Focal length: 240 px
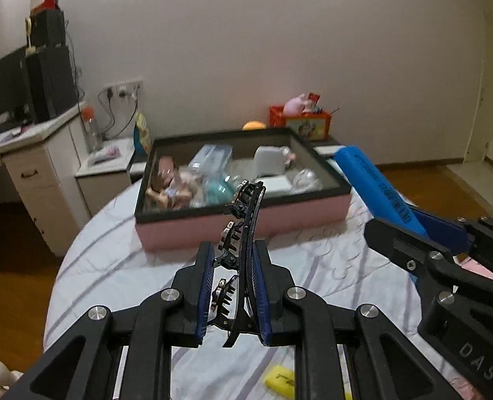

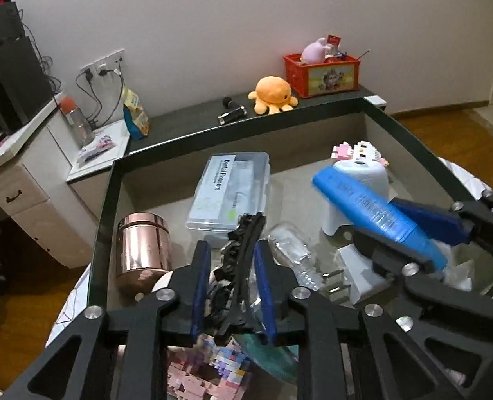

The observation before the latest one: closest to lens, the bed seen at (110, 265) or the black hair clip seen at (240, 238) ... The black hair clip
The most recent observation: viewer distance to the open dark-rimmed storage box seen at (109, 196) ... 18.6 cm
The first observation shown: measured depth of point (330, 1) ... 104.2 cm
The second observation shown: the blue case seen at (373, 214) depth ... 12.3 cm
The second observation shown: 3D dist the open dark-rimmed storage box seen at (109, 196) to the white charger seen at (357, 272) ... 20.3 cm
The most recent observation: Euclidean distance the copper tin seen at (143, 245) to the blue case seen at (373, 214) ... 14.8 cm
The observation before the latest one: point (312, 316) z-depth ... 6.9 cm
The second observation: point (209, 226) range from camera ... 17.6 cm
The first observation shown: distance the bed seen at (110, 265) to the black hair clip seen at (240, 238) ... 21.6 cm
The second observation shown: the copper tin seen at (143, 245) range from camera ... 15.6 cm
